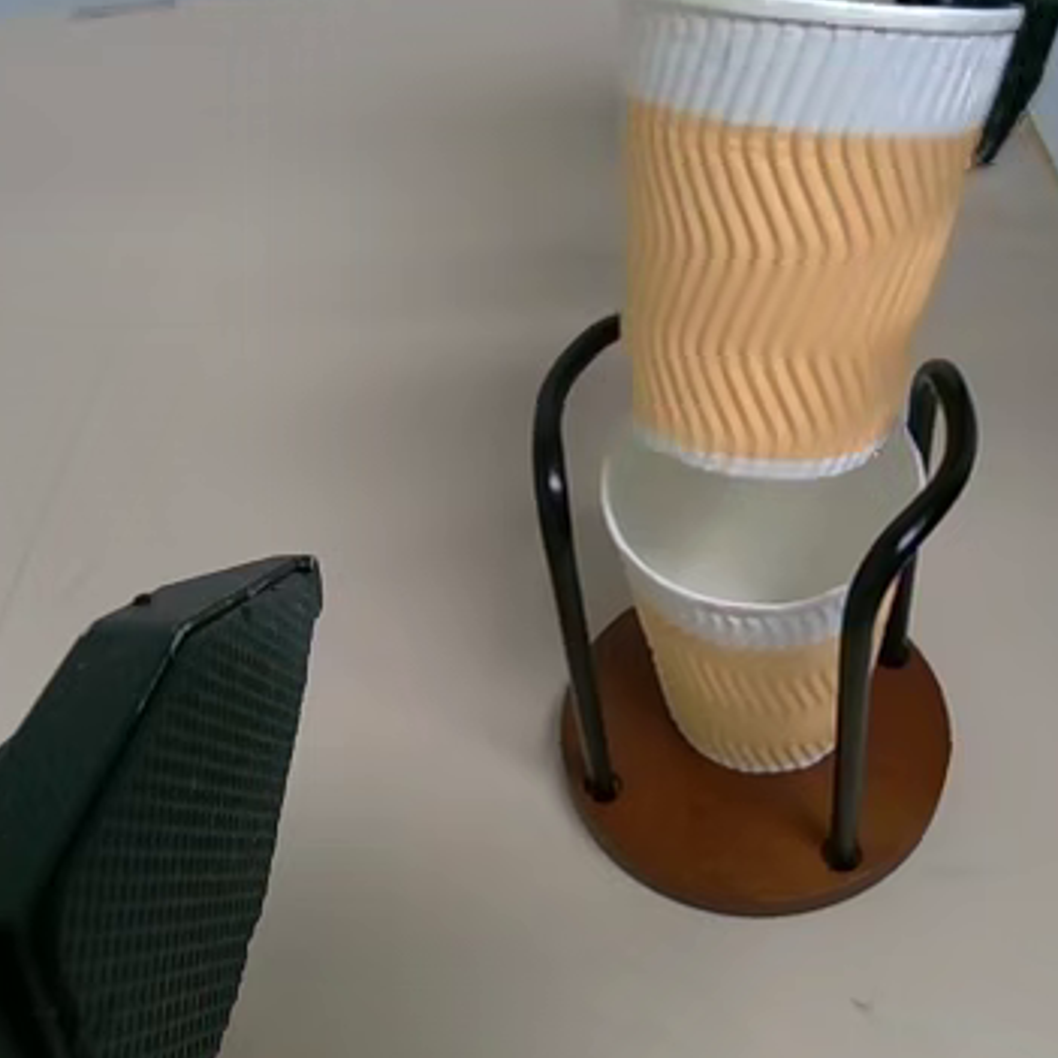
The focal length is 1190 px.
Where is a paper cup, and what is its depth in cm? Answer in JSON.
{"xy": [803, 110], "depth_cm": 19.0}
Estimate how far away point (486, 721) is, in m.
0.347
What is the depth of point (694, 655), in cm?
27.3
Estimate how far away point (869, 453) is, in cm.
24.4
